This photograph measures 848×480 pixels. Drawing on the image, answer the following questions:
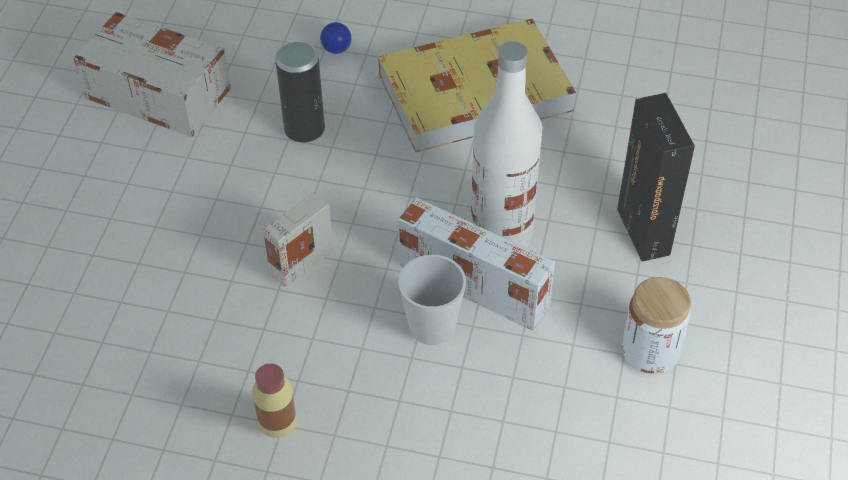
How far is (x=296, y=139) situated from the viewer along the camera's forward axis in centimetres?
172.1

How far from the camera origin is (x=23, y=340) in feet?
5.05

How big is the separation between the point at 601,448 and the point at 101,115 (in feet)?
2.60

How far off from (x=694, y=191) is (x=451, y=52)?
0.37 m

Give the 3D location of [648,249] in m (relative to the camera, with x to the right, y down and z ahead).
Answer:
(0.266, 0.011, 1.588)

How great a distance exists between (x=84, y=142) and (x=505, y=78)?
0.62 metres

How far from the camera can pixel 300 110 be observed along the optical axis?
167.7 cm

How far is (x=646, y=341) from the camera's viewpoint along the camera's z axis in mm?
1456

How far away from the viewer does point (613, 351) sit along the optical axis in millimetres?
1525

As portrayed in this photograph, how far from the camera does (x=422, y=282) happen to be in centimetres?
152.7

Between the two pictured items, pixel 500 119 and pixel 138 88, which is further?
pixel 138 88

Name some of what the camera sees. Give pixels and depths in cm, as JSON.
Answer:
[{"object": "ball", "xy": [335, 38], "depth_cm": 180.0}, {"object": "box", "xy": [654, 176], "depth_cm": 149.6}]

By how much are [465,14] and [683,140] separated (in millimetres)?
518

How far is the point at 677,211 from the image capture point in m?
1.54

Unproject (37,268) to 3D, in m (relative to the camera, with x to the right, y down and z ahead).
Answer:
(-0.463, 0.034, 1.604)

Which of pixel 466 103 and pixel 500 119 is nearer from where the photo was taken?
pixel 500 119

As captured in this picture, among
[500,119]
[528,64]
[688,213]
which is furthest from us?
[528,64]

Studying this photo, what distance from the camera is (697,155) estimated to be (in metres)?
1.71
